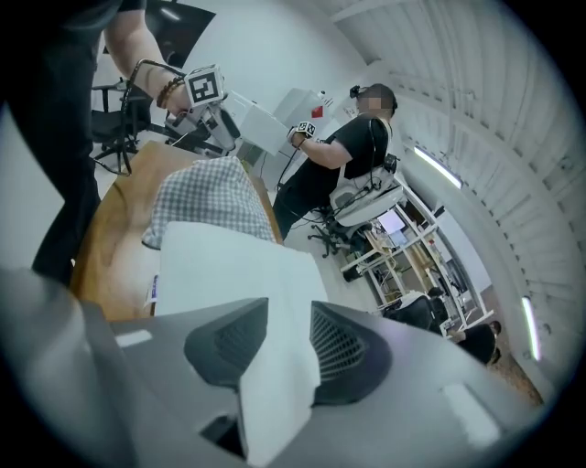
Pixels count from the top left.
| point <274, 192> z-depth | 8 ft |
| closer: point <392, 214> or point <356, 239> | point <356, 239> |
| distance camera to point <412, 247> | 8 ft |
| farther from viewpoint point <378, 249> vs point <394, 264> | point <394, 264> |
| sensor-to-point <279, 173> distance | 7 ft |
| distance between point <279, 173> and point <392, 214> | 8 ft |
